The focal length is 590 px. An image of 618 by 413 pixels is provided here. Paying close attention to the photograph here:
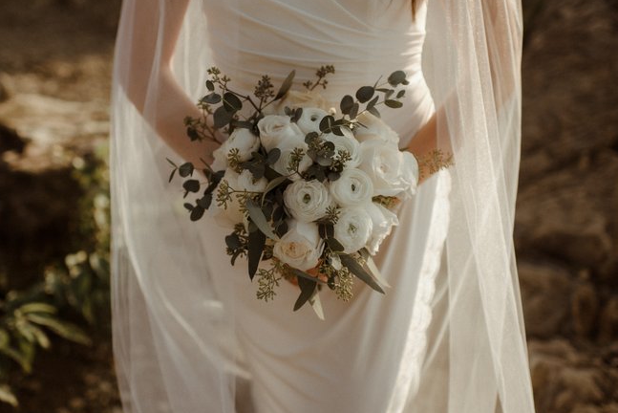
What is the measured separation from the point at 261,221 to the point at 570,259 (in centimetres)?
233

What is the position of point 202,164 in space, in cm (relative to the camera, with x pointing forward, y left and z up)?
(171, 31, 12)

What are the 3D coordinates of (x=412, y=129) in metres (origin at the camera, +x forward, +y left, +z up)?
(1.80, -0.30, 0.23)

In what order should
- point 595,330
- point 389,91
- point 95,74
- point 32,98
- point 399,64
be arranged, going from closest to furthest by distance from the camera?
point 389,91 < point 399,64 < point 595,330 < point 32,98 < point 95,74

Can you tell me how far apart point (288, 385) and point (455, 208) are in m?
0.71

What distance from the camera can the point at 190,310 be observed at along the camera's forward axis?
78.4 inches

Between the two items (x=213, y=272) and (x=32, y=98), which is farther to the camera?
(x=32, y=98)

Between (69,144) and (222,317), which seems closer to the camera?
(222,317)

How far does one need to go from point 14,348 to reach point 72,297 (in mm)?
333

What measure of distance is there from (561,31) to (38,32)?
4.29 meters

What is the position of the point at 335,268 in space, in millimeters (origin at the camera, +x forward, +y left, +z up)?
(1376, -59, -141)

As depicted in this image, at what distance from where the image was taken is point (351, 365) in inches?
68.8

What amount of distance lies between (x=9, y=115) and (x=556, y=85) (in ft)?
10.8

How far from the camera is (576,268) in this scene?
10.2ft

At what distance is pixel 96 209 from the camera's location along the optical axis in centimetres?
288

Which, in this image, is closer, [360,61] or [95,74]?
[360,61]

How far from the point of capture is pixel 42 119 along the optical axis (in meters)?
3.44

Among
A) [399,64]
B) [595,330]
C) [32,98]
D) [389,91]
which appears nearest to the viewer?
[389,91]

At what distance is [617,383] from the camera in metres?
2.52

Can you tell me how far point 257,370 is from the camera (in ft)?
5.98

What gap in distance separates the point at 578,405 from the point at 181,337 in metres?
1.62

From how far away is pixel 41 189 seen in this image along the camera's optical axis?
2.92 meters

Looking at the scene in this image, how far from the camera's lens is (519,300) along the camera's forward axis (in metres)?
1.76
